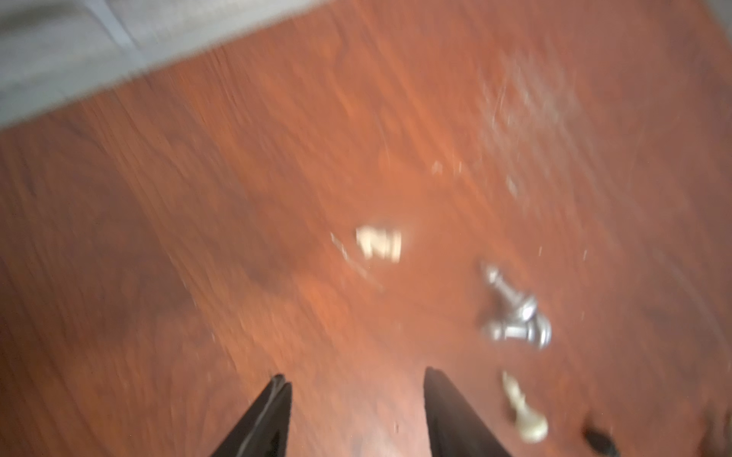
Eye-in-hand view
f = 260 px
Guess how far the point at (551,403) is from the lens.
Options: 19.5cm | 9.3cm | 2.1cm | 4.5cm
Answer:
19.5cm
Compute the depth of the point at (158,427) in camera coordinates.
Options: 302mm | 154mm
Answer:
154mm
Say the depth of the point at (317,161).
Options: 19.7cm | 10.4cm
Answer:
19.7cm
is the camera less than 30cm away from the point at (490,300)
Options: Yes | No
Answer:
Yes
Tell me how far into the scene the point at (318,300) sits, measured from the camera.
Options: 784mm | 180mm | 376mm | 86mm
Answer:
180mm
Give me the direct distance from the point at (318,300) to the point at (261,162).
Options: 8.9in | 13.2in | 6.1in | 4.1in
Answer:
4.1in
